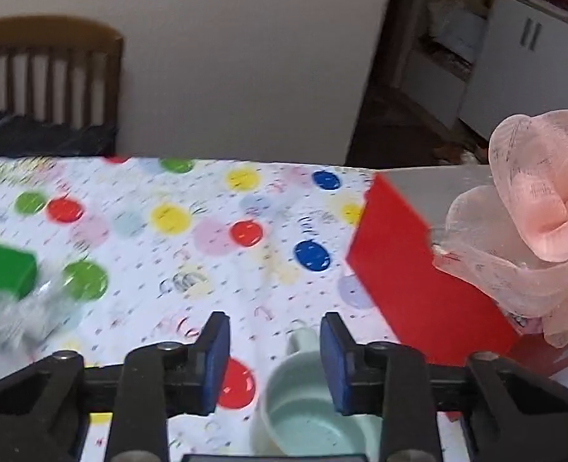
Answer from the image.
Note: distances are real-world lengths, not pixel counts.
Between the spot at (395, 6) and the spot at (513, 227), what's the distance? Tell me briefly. Around 317.4cm, point to point.
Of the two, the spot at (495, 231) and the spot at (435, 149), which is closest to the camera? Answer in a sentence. It looks like the spot at (495, 231) is nearer.
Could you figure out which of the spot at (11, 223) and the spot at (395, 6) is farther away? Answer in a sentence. The spot at (395, 6) is the more distant one.
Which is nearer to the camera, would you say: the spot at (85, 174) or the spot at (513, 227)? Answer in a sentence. The spot at (513, 227) is nearer.
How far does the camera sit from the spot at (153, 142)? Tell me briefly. About 127.7cm.
